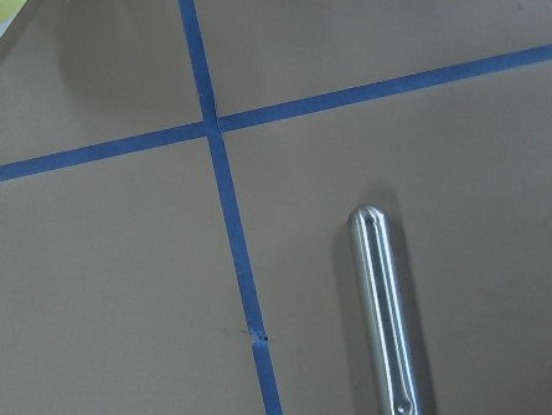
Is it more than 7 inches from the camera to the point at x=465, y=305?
Yes
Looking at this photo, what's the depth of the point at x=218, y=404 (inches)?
14.1
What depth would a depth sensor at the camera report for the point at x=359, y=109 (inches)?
14.4
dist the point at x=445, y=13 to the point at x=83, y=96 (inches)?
9.3
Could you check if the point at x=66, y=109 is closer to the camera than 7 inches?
No
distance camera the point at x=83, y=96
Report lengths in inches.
14.5
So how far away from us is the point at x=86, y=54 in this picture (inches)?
14.6
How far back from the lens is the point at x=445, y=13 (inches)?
14.4
